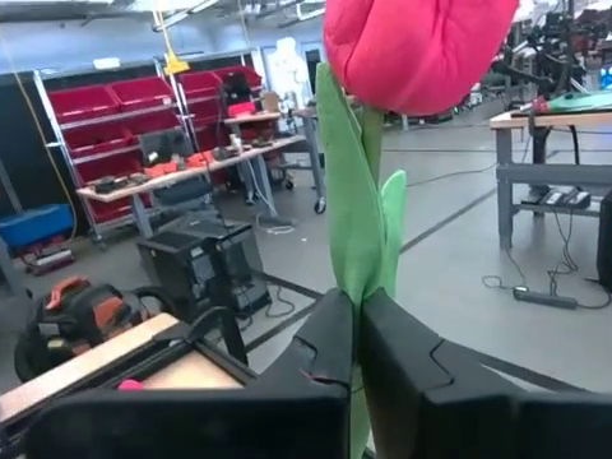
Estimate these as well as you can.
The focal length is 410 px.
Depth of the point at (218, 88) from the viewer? The point at (218, 88) sits about 4.313 metres away.
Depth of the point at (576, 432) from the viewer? The point at (576, 432) sits about 0.034 metres away.
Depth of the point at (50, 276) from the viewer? The point at (50, 276) sits about 3.401 metres away.
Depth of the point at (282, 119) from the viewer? The point at (282, 119) sits about 3.821 metres away.
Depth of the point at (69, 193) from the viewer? The point at (69, 193) sits about 3.821 metres away.
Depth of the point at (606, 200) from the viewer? The point at (606, 200) sits about 1.884 metres away.
